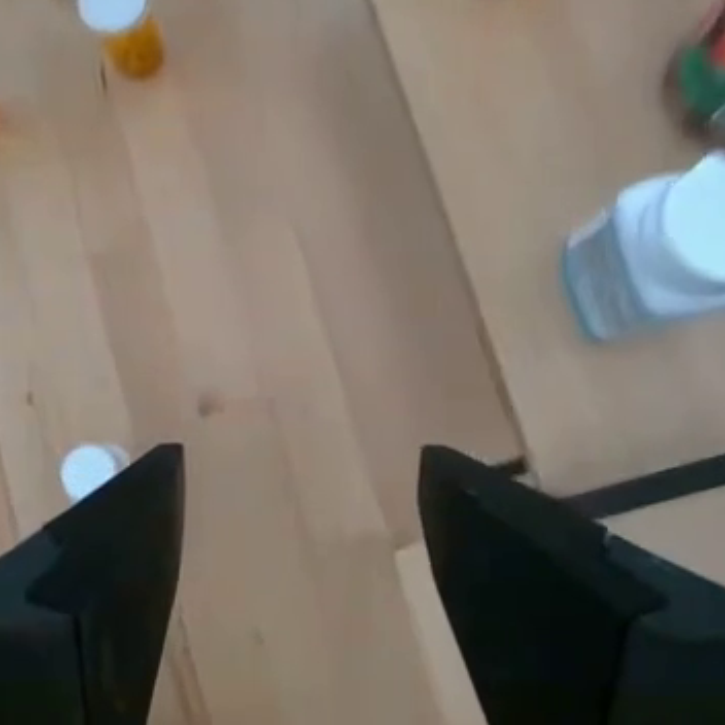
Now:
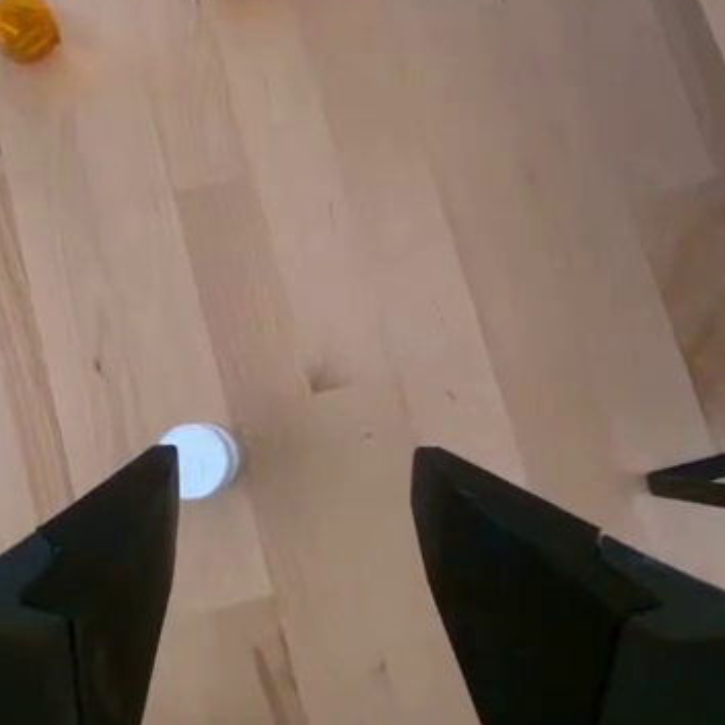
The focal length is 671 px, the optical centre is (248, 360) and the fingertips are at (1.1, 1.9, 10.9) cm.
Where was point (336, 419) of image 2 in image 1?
[219, 437]
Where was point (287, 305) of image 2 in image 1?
[180, 347]
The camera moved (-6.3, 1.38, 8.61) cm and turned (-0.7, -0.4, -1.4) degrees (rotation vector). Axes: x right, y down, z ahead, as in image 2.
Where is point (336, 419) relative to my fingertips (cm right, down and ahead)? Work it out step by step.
Match in image 1: (219, 437)
Lens distortion: small
With the camera's turn undone = (219, 437) rotated by (0.7, 0.4, 1.4) degrees = (222, 428)
Shift in x = 222 - 336 = -114 px
Pixels from centre = 222 - 248 = -26 px
Depth = (focal length × move right - pixels from centre × move ahead) / shift = (671 × (-6.3) - (-26) × 8.61) / (-114) = (-4227.3 - (-223.86)) / (-114) = -4003.44 / (-114) = 35.1 cm
Right of the camera = (x - centre x) × depth / focal length = (336 - 248) × 35.1 / 671 = 4.6 cm
Down from the camera = (y - centre y) × depth / focal length = (419 - 360) × 35.1 / 671 = 3.1 cm
Offset = (right, down, depth) - fingertips = (4.6, 3.1, 35.1) - (1.1, 1.9, 10.9) = (3.5, 1.2, 24.2) cm
Between the fingers? no
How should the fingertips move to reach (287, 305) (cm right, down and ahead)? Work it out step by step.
Match in image 1: (180, 347)
Lens distortion: small
With the camera's turn undone = (180, 347) rotated by (0.7, 0.4, 1.4) degrees = (185, 337)
Shift in x = 185 - 287 = -102 px
Pixels from centre = 185 - 248 = -63 px
Depth = (focal length × move right - pixels from centre × move ahead) / shift = (671 × (-6.3) - (-63) × 8.61) / (-102) = (-4227.3 - (-542.43)) / (-102) = -3684.87 / (-102) = 36.1 cm
Right of the camera = (x - centre x) × depth / focal length = (287 - 248) × 36.1 / 671 = 2.1 cm
Down from the camera = (y - centre y) × depth / focal length = (305 - 360) × 36.1 / 671 = -3.0 cm
Offset = (right, down, depth) - fingertips = (2.1, -3.0, 36.1) - (1.1, 1.9, 10.9) = (1.0, -4.9, 25.2) cm
Between the fingers? no
